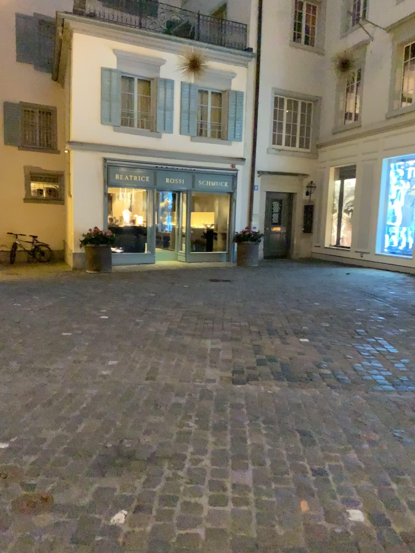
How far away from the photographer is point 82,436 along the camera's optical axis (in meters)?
2.66

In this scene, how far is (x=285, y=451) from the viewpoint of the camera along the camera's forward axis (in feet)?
8.32

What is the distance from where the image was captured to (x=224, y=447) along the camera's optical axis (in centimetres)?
257

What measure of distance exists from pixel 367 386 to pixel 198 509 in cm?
206

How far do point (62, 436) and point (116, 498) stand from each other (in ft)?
2.38

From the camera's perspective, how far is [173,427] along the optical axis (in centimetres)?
281

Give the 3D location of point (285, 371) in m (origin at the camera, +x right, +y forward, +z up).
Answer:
(0.67, 3.90, -0.86)

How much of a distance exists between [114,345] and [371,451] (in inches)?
107

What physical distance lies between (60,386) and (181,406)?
975mm

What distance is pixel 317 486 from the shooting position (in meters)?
2.20

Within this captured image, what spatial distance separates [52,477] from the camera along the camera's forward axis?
2.22 metres

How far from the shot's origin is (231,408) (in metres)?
3.12

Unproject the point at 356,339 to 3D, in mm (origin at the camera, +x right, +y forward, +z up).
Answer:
(1602, 4902, -734)

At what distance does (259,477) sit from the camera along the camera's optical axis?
2.26m

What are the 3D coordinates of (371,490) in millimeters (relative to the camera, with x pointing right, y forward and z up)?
(783, 2176, -1043)

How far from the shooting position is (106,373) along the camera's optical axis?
12.3 feet
